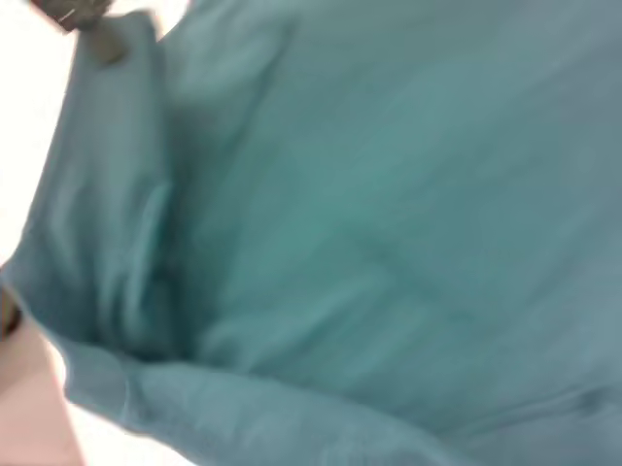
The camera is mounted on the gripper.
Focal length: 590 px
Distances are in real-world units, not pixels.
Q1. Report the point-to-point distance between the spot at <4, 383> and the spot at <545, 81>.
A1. about 661 millimeters

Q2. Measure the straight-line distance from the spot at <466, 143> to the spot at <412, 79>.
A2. about 55 millimeters

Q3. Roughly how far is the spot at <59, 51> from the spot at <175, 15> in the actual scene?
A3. about 112 millimeters

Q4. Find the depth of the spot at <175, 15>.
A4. about 465 millimeters

